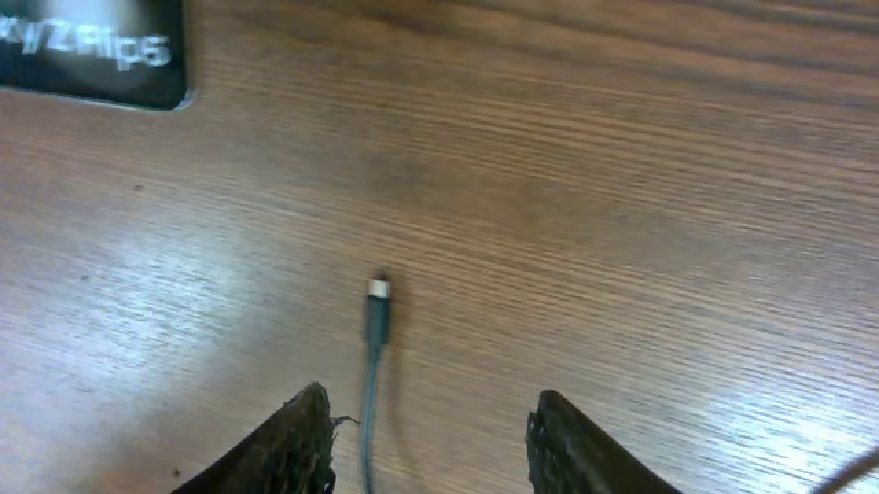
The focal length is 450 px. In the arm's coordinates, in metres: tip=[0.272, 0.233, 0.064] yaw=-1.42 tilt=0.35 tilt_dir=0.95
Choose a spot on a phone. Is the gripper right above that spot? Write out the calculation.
Phone: at (96, 50)
Spot straight below the gripper: (487, 301)
Error right in the picture: about -0.167 m
Error up in the picture: about 0.097 m
Picture right, in the arm's axes = (cos(yaw), sin(yaw)) = (cos(-1.42), sin(-1.42)) = (0.150, -0.989)
Picture up, in the arm's axes = (-sin(yaw), cos(yaw)) = (0.989, 0.150)
Move = error right * picture right + error up * picture up = -0.167 * (0.150, -0.989) + 0.097 * (0.989, 0.150) = (0.071, 0.180) m
Target = tip + move = (0.272, 0.233) + (0.071, 0.180) = (0.343, 0.413) m
Length of the move = sqrt(0.071^2 + 0.180^2) = 0.193 m
Lined up (within 0.02 m)? 0.193 >= 0.02, so no
